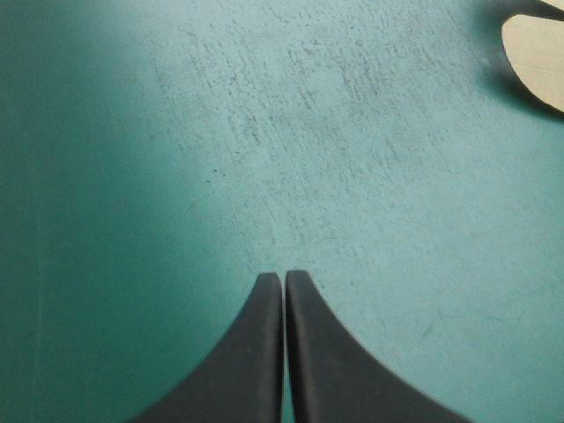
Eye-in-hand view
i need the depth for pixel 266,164 ~17.3 inches.
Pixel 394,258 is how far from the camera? ~15.6 inches.
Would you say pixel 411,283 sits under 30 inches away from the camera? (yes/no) Yes.
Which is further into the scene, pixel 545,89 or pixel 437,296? Pixel 545,89.
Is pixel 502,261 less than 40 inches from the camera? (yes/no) Yes.
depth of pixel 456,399 ~13.8 inches.
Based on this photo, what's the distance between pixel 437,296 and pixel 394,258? ~1.9 inches.
